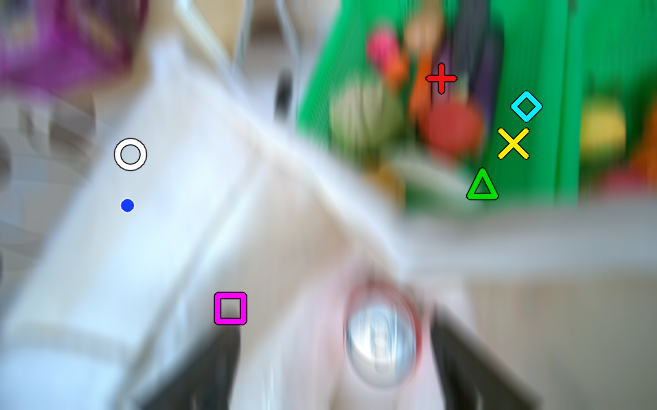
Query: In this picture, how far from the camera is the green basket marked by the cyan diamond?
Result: About 24.6 centimetres.
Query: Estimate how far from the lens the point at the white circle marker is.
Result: About 6.2 centimetres.
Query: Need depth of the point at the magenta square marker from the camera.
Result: About 9.3 centimetres.
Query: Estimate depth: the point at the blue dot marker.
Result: About 6.4 centimetres.
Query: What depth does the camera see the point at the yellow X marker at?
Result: About 25.0 centimetres.
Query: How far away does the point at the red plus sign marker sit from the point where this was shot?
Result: About 32.3 centimetres.
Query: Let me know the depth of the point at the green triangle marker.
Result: About 28.7 centimetres.
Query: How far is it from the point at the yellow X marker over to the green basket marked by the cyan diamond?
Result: About 3.8 centimetres.
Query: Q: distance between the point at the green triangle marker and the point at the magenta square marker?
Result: About 30.2 centimetres.
